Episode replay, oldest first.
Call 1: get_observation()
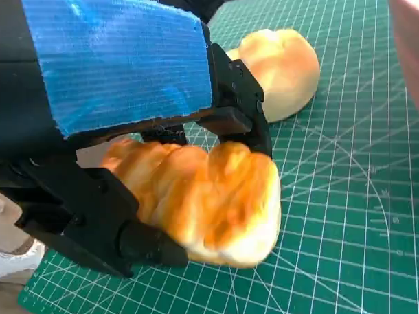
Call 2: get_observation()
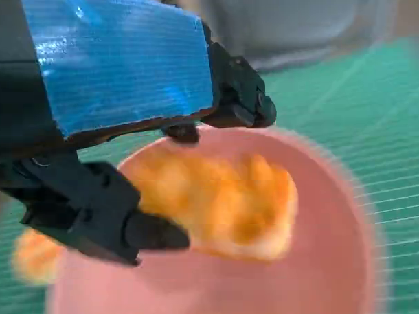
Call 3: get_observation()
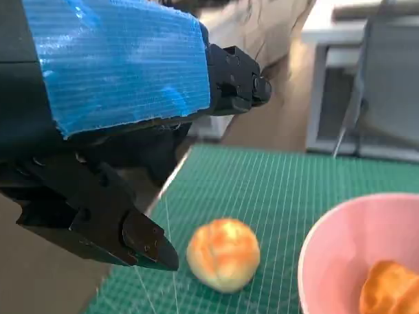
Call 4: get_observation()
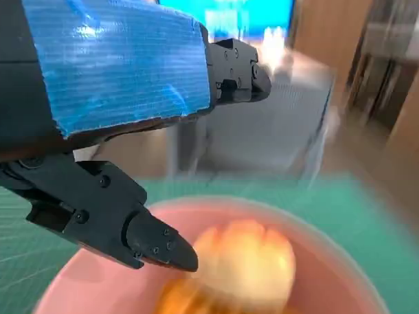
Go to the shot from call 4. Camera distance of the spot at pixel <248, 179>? The depth is 441 mm.
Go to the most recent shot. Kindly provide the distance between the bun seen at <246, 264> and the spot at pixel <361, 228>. Around 246 mm.
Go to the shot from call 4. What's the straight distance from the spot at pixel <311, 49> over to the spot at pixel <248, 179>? It comes to 3313 mm.
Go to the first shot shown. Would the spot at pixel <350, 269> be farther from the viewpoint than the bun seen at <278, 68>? No.
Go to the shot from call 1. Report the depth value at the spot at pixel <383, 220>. Estimated at 129 mm.
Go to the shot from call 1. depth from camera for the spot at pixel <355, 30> Roughly 240 mm.
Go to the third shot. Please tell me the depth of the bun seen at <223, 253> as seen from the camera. Looks like 269 mm.
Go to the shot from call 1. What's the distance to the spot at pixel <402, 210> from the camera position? The spot at pixel <402, 210> sits about 129 mm away.
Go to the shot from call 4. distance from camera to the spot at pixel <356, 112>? Estimated at 2951 mm.
